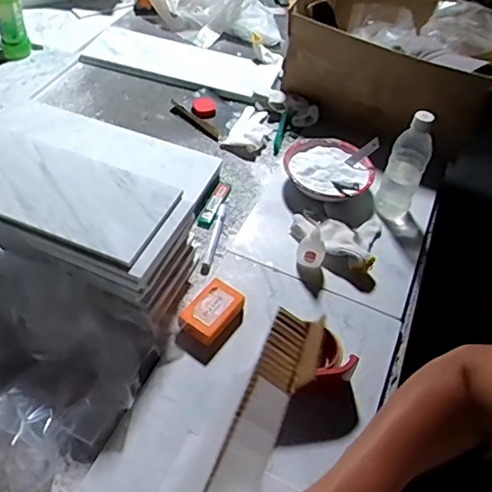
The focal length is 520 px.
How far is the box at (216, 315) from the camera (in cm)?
78.5
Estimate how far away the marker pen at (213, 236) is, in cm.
90.1
